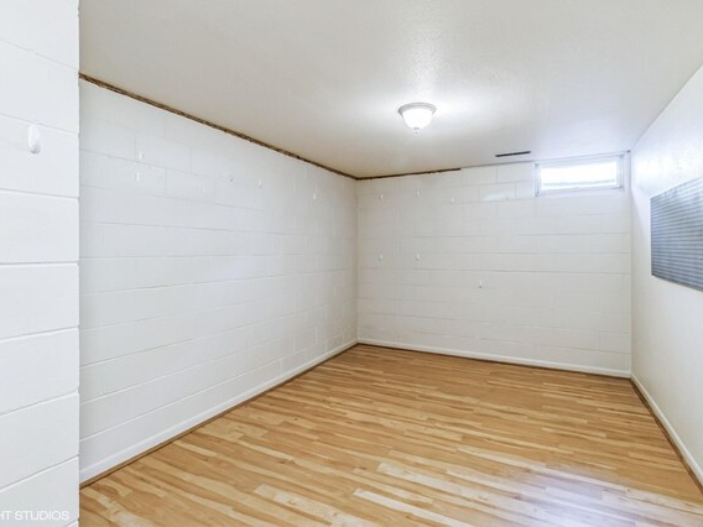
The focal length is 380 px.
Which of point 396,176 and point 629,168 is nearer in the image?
point 629,168

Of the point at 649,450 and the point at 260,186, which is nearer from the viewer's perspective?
the point at 649,450

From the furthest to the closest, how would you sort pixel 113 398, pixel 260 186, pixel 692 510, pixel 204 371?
pixel 260 186
pixel 204 371
pixel 113 398
pixel 692 510

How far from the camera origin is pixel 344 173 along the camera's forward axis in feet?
17.7

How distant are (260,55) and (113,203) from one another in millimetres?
1385

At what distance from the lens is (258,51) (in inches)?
83.6

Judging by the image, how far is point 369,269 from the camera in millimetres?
5697

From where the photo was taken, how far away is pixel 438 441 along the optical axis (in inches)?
112

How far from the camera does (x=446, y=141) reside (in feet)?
12.6

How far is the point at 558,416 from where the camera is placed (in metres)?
3.22

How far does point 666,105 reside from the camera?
280 cm

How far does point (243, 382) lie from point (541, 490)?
2.57 metres

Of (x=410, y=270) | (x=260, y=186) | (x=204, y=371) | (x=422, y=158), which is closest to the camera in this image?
(x=204, y=371)

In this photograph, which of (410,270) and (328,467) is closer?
(328,467)

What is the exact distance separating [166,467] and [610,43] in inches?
143

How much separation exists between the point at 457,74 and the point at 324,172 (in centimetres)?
279

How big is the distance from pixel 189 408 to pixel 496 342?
363cm

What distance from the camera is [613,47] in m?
2.02

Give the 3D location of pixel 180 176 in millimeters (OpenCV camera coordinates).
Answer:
(-1340, -684, 3044)

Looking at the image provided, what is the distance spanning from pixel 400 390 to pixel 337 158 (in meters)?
2.72

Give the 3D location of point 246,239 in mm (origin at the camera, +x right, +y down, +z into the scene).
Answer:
(-991, -230, 3676)

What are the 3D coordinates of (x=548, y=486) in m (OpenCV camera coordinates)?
(1.18, 1.34, 2.26)

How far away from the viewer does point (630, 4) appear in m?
1.67
